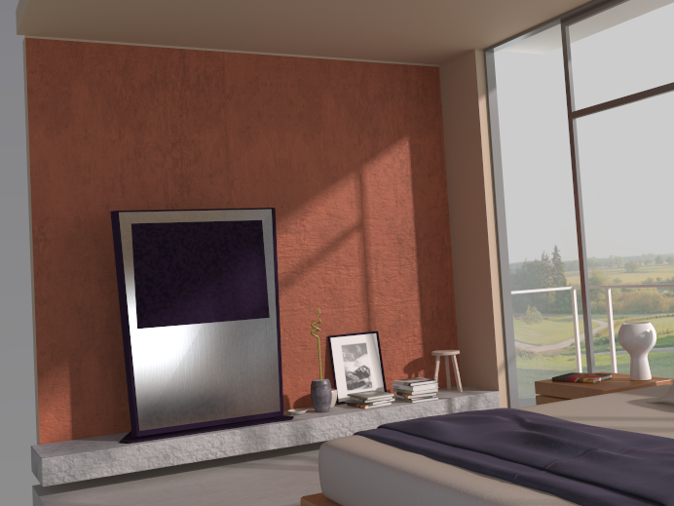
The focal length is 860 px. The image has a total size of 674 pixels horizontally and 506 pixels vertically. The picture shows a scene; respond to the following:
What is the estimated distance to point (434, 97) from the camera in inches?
304

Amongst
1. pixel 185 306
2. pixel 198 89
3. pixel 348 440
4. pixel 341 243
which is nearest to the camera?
pixel 348 440

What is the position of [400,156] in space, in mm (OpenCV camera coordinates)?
(560, -847, 7537)

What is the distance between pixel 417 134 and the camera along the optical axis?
7.62 m

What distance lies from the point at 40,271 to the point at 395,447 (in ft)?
11.6

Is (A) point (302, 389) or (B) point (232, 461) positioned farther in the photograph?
(A) point (302, 389)

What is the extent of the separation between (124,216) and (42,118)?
38.0 inches

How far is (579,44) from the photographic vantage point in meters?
23.4

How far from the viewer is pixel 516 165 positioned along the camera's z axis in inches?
935

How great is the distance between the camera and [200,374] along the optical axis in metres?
6.22

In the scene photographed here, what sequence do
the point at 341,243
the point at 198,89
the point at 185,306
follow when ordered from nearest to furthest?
the point at 185,306
the point at 198,89
the point at 341,243

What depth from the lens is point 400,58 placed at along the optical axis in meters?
7.46

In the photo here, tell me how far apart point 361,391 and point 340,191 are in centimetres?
167

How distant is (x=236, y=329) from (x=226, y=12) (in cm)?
225

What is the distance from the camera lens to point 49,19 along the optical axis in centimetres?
592

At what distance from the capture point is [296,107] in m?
7.14

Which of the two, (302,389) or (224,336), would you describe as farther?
(302,389)

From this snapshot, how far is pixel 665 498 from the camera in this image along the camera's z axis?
8.22 feet

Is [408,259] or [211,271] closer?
[211,271]

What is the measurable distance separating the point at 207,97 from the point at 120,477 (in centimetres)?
290

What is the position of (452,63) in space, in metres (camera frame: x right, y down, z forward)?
(1.02, -1.68, 7.56)

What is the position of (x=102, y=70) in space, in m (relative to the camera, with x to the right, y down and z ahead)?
(-1.74, -1.36, 6.49)

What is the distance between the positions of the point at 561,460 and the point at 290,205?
4.36 meters
